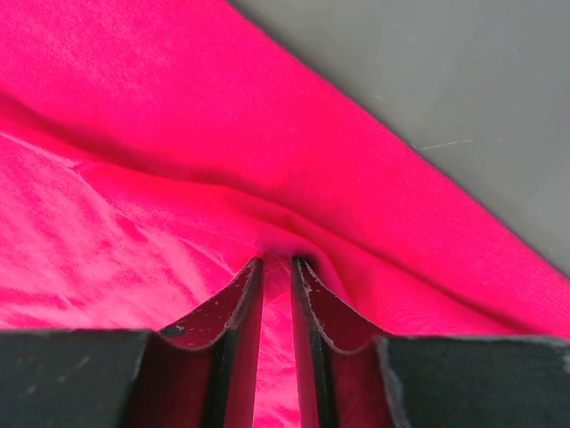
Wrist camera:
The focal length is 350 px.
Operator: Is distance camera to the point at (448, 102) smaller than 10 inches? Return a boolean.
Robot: True
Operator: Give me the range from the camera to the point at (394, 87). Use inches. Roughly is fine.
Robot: It's roughly 5 inches from the lens.
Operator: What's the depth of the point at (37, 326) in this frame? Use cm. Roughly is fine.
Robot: Its depth is about 20 centimeters.
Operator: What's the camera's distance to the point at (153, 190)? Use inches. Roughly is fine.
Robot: Estimated at 6 inches.
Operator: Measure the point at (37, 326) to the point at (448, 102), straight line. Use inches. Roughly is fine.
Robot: My estimate is 9 inches.
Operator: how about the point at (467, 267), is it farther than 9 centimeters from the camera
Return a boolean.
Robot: True
